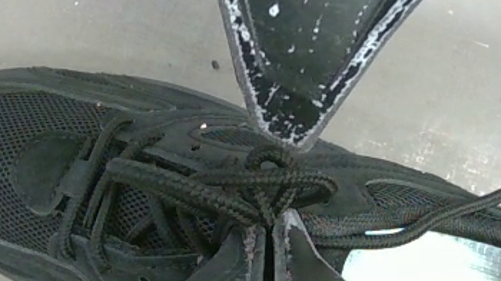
lateral gap to the shoe at x=92, y=187 (centimetres; count right as positive): -6
